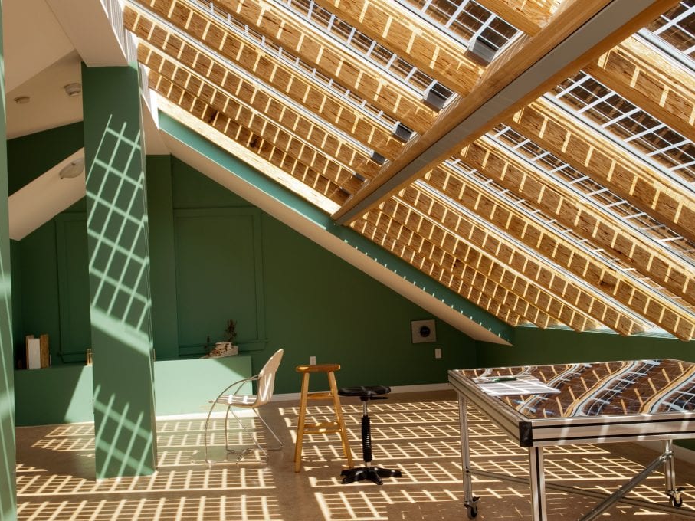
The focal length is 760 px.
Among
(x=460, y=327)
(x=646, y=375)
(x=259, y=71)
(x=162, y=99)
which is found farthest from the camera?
(x=460, y=327)

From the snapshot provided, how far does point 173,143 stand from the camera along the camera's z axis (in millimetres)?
8943

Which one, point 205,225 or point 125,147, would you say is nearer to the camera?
point 125,147

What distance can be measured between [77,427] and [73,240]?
100 inches

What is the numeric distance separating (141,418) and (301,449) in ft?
3.99

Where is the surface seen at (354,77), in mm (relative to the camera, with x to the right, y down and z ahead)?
(40, -1069, 4453)

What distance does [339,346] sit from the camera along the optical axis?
32.7 ft

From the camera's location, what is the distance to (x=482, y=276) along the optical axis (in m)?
7.52

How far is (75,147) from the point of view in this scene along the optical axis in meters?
7.40

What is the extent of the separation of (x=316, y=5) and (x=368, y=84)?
0.55 m

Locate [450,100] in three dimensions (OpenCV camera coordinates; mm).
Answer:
(561, -866, 4125)

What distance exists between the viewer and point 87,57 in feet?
18.7

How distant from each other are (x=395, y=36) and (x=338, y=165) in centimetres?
304

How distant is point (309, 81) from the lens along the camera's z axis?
17.0ft

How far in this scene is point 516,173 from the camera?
15.4 ft

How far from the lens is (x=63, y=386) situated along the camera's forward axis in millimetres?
8552

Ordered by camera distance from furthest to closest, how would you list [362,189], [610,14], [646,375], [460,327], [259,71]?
[460,327], [362,189], [259,71], [646,375], [610,14]

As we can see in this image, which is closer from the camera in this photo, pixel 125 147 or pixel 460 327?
pixel 125 147

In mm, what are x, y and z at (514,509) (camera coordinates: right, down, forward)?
(954, 1424, 4341)

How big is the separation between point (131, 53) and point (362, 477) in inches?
146

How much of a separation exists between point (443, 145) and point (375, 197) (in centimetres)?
185

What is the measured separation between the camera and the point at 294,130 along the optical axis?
20.0 ft

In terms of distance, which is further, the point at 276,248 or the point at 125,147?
the point at 276,248
